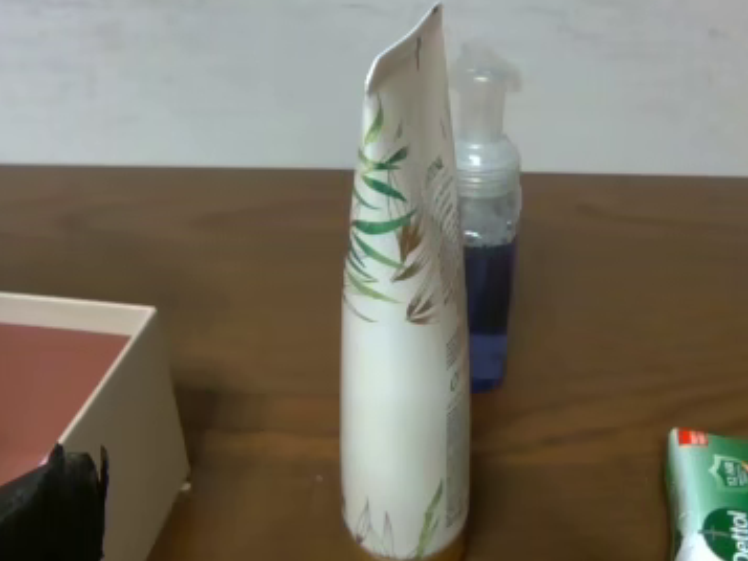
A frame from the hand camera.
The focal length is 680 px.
Q1. Would a robot be mistaken if it reported that the white leaf-printed tube appears right of the green Dettol soap in the camera image?
A: no B: yes
A1. B

Q2. In a horizontally flipped copy of this photo, which side would the white leaf-printed tube be on compared with the green Dettol soap, left or right?
A: left B: right
A2. B

